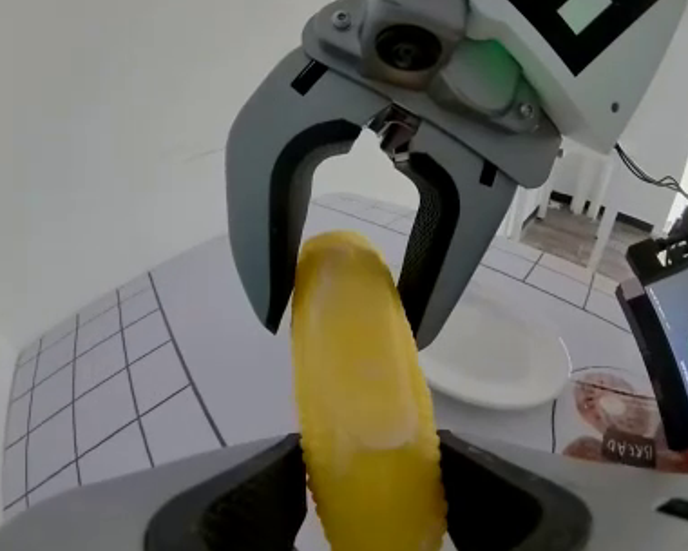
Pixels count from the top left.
What distance is the white plate located at (506, 361) from the camera at? Round it. Answer in a sentence.
=> The camera is separated from the white plate located at (506, 361) by 0.17 m.
How much farther off is the spot at (236, 98) than the spot at (406, 526)? Round it. Answer in a sentence.
=> Compared with the spot at (406, 526), the spot at (236, 98) is farther from the lens by 0.30 m.
In this picture, how far from the camera is the spot at (477, 174)? Round it. Answer in a sentence.
=> The camera is separated from the spot at (477, 174) by 0.10 m.
